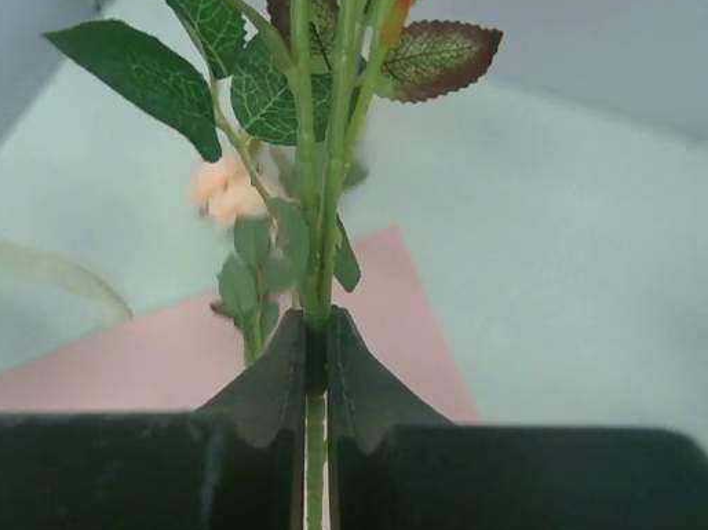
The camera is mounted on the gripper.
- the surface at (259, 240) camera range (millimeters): 496
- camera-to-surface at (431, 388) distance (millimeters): 457
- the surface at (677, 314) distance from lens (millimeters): 460
